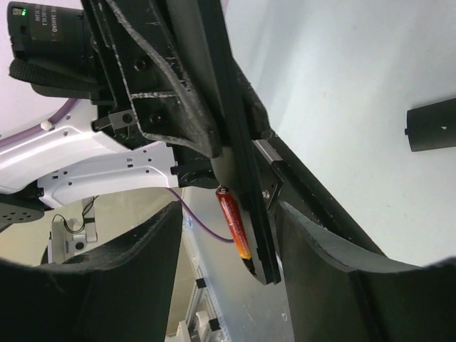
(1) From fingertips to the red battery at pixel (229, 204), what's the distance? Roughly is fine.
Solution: My estimate: 18 millimetres.
